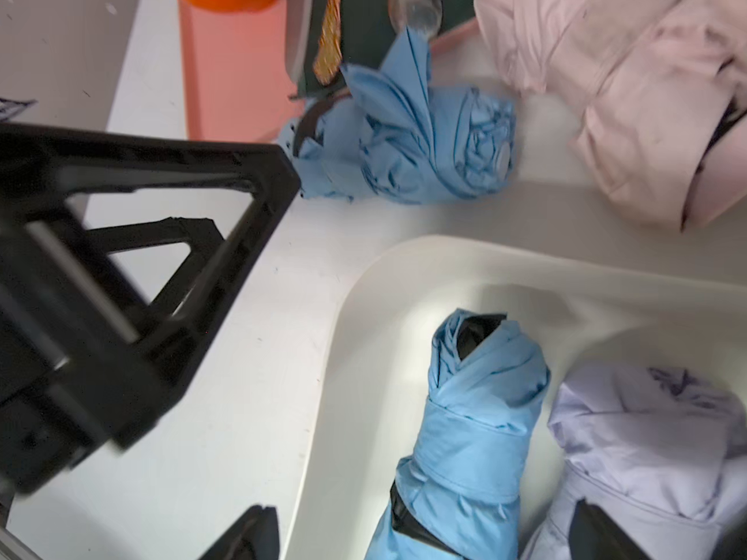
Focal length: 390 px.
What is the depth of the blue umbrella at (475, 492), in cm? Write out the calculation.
True size ≈ 5.9 cm
Edge pixels: (396, 473), (519, 504)
Size in the image = √((519 - 396)² + (504 - 473)²) = 127 px
Distance = focal length × true size / size in the image = 390 × 5.9 / 127 = 18.1 cm
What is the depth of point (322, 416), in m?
0.19
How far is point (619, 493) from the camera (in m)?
0.16
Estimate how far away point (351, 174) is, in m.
0.25
